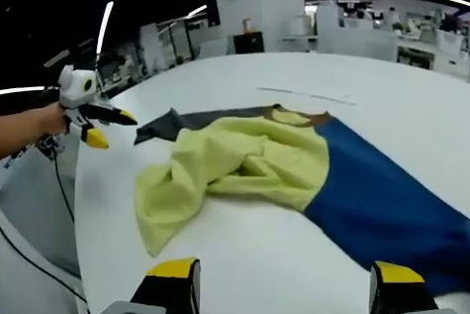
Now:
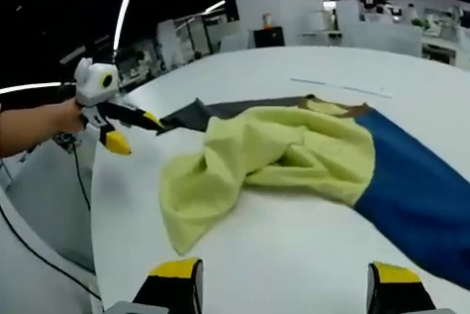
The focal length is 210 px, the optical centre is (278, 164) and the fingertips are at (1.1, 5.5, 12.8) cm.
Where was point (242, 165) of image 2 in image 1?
[203, 176]
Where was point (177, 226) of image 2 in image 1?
[149, 230]
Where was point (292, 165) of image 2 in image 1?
[249, 175]
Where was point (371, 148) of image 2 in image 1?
[326, 156]
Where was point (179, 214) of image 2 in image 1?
[151, 219]
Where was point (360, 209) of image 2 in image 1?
[309, 214]
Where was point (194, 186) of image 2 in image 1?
[163, 194]
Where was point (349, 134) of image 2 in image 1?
[307, 143]
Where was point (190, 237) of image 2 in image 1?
[160, 241]
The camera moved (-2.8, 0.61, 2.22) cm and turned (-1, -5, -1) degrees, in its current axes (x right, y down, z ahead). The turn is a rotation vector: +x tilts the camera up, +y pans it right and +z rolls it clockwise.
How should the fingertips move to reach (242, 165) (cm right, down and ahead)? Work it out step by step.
Same point in image 1: (203, 176)
Lens distortion: too large to triangulate
Estimated depth ~ 21.5 cm
Right of the camera = (x - centre x) * depth / focal length = (242 - 278) * 21.5 / 210 = -3.7 cm
Down from the camera = (y - centre y) * depth / focal length = (165 - 164) * 21.5 / 210 = 0.1 cm
Offset = (right, down, depth) - fingertips = (-3.7, 0.1, 21.5) - (1.1, 5.5, 12.8) = (-4.8, -5.4, 8.7) cm
Between the fingers? no
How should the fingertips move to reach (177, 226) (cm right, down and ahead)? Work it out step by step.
Same point in image 1: (149, 230)
Lens distortion: too large to triangulate
Estimated depth ~ 18.8 cm
Right of the camera ~ -10.2 cm
Down from the camera ~ 6.2 cm
Offset = (right, down, depth) - fingertips = (-10.2, 6.2, 18.8) - (1.1, 5.5, 12.8) = (-11.3, 0.7, 6.0) cm
Between the fingers? no
